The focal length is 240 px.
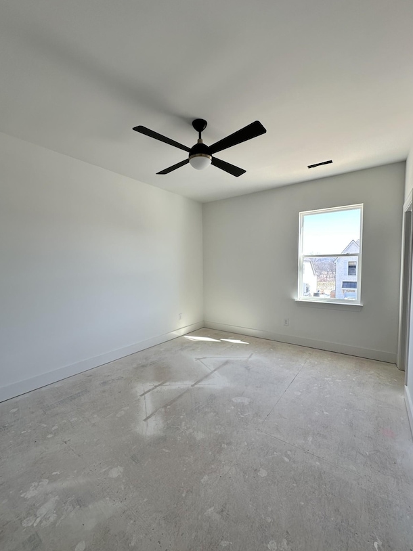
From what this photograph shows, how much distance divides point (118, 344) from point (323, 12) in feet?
12.5

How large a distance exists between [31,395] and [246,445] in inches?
89.3

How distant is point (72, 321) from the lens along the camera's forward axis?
3.02 m

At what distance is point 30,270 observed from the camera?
2.65 meters

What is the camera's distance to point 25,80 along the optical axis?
1.74 metres

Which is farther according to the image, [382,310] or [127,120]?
[382,310]

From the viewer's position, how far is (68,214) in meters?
2.97

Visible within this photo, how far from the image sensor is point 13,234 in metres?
2.53

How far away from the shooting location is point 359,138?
258 cm

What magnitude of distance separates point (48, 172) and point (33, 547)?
3.13 m

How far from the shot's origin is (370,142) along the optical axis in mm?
2670

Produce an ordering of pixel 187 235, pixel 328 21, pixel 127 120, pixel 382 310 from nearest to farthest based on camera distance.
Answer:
pixel 328 21, pixel 127 120, pixel 382 310, pixel 187 235

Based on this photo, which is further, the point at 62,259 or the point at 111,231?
the point at 111,231

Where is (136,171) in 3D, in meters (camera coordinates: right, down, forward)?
(-0.98, -1.45, 3.40)

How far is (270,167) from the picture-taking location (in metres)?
3.32

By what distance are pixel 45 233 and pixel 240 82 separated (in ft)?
8.17

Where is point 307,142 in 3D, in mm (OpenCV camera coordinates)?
(1085, -1427, 2650)

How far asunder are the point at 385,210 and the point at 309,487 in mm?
3353

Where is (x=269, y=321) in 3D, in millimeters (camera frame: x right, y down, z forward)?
(1124, 837, 4405)

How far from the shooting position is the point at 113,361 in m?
3.46

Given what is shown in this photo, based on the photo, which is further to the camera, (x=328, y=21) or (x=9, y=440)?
(x=9, y=440)

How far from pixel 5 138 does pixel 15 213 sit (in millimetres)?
739

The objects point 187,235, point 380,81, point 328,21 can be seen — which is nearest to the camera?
point 328,21
